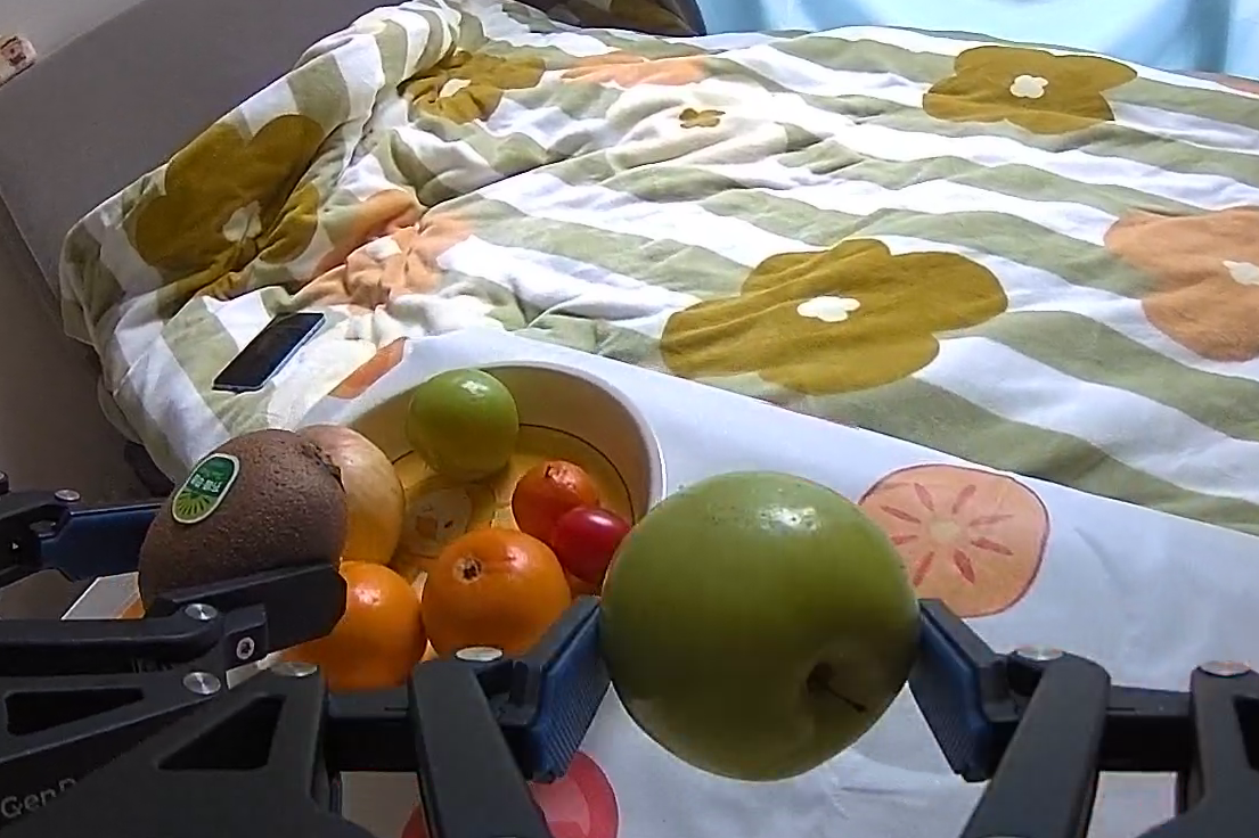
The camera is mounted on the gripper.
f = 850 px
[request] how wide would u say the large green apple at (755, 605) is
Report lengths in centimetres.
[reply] 4.6 centimetres
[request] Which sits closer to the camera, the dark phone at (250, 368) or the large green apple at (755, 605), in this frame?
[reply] the large green apple
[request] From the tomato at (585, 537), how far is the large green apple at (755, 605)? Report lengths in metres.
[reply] 0.210 metres
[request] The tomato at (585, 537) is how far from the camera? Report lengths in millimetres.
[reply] 313 millimetres
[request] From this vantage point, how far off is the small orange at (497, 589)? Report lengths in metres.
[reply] 0.282 metres
